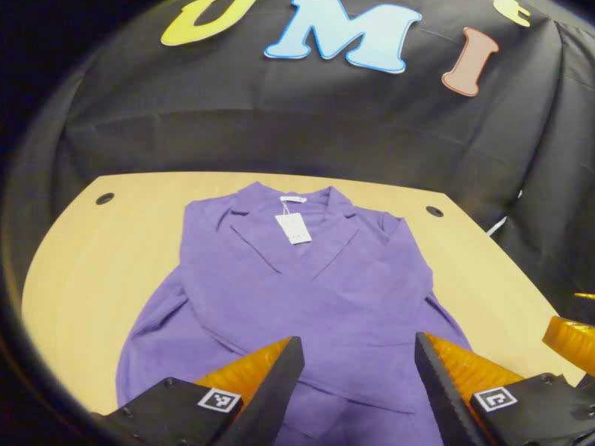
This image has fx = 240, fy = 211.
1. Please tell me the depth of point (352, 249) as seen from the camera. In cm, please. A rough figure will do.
approx. 43 centimeters
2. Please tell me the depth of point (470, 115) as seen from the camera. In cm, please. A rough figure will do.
approx. 57 centimeters
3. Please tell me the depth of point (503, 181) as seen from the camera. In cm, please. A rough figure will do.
approx. 63 centimeters
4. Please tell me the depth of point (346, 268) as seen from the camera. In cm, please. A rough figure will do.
approx. 38 centimeters
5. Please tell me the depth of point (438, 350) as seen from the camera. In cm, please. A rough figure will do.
approx. 9 centimeters
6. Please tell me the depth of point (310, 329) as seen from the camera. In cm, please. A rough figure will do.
approx. 25 centimeters
